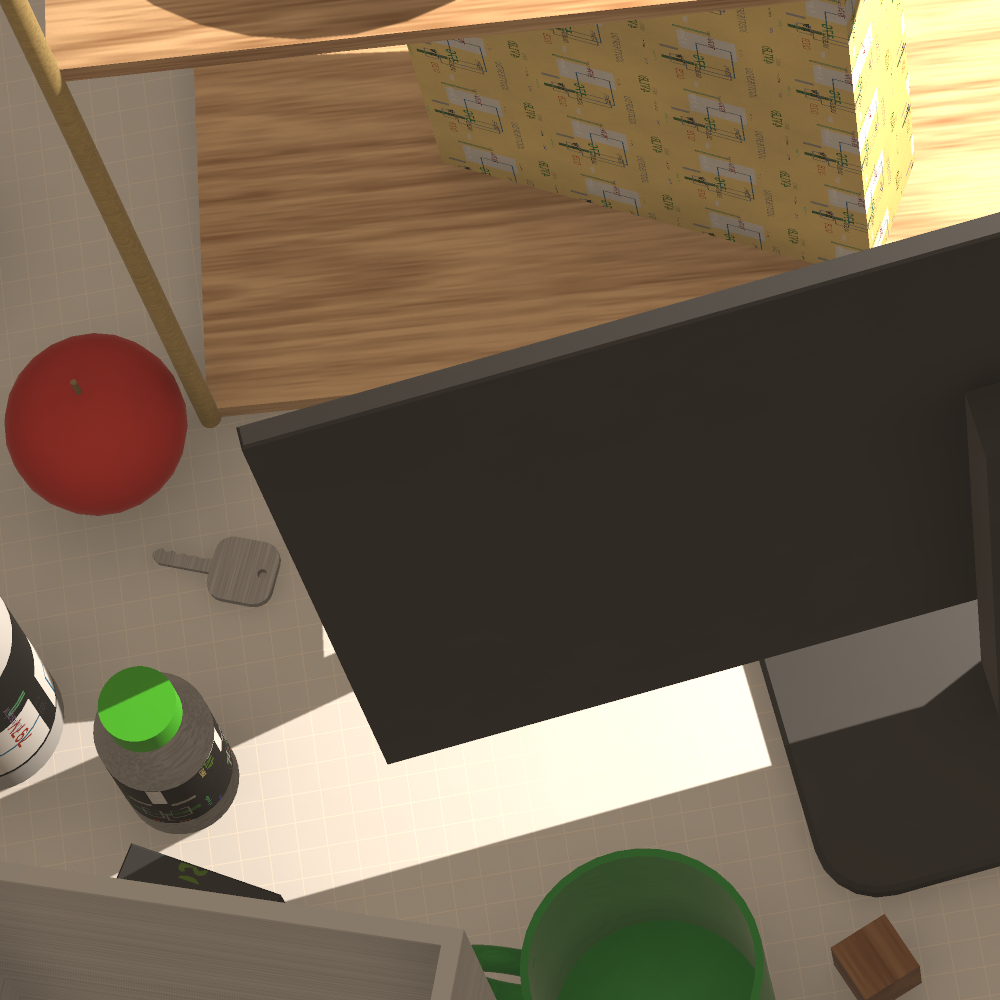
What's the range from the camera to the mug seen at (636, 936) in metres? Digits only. 1.71
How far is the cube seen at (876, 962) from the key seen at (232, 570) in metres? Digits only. 0.31
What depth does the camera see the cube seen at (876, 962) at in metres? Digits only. 1.68
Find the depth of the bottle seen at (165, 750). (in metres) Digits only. 1.68
